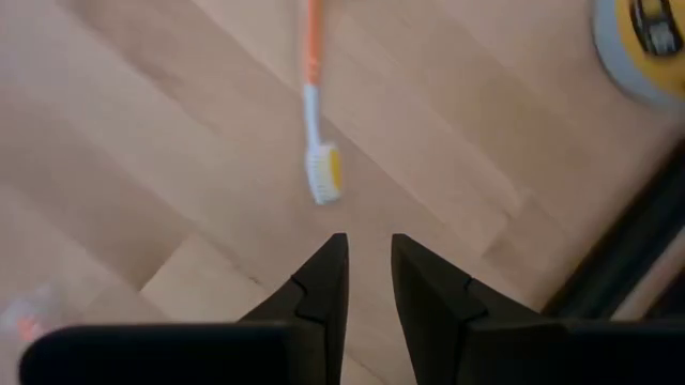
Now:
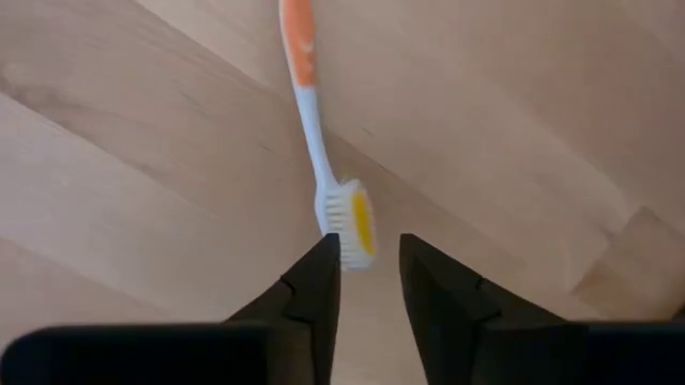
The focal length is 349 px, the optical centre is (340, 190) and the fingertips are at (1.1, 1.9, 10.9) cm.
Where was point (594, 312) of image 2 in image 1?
[500, 275]
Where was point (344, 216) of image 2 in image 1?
[322, 164]
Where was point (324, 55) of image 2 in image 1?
[327, 72]
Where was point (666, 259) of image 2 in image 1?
[549, 239]
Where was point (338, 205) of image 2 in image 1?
[320, 157]
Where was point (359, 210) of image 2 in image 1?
[333, 160]
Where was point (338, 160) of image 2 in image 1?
[325, 133]
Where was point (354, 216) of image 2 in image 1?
[330, 164]
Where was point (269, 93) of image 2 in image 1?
[287, 85]
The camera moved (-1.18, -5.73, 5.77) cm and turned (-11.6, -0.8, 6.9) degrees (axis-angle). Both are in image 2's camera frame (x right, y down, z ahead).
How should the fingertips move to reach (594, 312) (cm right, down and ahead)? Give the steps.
Same point in image 1: (500, 275)
Lens distortion: small
With the camera's turn undone = (500, 275) rotated by (11.6, 0.8, -6.9) degrees = (507, 184)
Disparity in y = 184 - 312 = -128 px
Pixels from centre = 184 - 190 = -6 px
Depth = (focal length · move down - pixels from centre · move ahead) / disparity = (349 · (-5.73) - (-6) · 5.77) / (-128) = (-1999.77 - (-34.62)) / (-128) = -1965.15 / (-128) = 15.4 cm
Right of the camera = (x - centre x) · depth / focal length = (594 - 340) · 15.4 / 349 = 11.2 cm
Down from the camera = (y - centre y) · depth / focal length = (312 - 190) · 15.4 / 349 = 5.4 cm
From the fingertips = (right, down, depth) - fingertips = (11.2, 5.4, 15.4) - (1.1, 1.9, 10.9) = (10.1, 3.5, 4.5) cm
Would the fingertips close on that exact spot? no
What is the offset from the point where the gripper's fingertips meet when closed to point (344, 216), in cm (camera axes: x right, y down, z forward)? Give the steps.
Same point in image 1: (322, 164)
Lens distortion: small
With the camera's turn undone = (322, 164) rotated by (11.6, 0.8, -6.9) degrees = (319, 93)
Disparity in y = 93 - 216 = -123 px
Pixels from centre = 93 - 190 = -97 px
Depth = (focal length · move down - pixels from centre · move ahead) / disparity = (349 · (-5.73) - (-97) · 5.77) / (-123) = (-1999.77 - (-559.69)) / (-123) = -1440.08 / (-123) = 11.7 cm
Right of the camera = (x - centre x) · depth / focal length = (344 - 340) · 11.7 / 349 = 0.1 cm
Down from the camera = (y - centre y) · depth / focal length = (216 - 190) · 11.7 / 349 = 0.9 cm
From the fingertips = (right, down, depth) - fingertips = (0.1, 0.9, 11.7) - (1.1, 1.9, 10.9) = (-1.0, -1.0, 0.8) cm
Would the fingertips close on that exact spot? maybe
